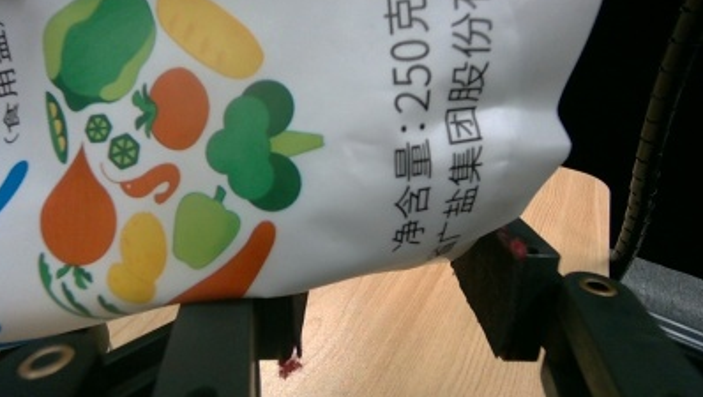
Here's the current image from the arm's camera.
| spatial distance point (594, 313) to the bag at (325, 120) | 5.3 centimeters |
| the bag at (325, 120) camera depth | 5.6 centimeters |
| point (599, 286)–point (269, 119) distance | 6.5 centimeters |
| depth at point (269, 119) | 5.6 centimeters |
